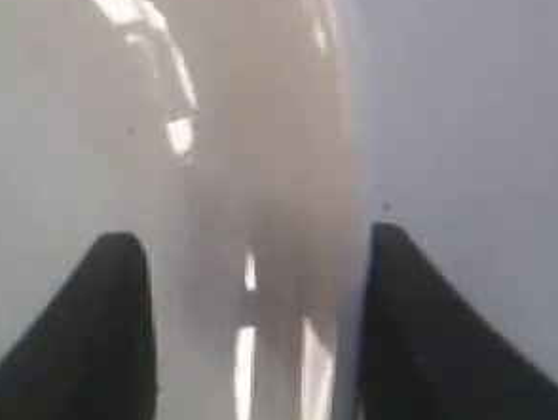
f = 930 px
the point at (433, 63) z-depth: 14.3 centimetres.
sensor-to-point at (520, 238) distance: 14.0 centimetres.
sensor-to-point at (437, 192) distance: 14.3 centimetres.
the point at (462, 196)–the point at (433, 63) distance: 2.1 centimetres.
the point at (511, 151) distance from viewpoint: 13.9 centimetres.
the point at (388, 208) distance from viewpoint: 14.5 centimetres.
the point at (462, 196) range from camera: 14.2 centimetres.
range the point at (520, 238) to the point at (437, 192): 1.4 centimetres.
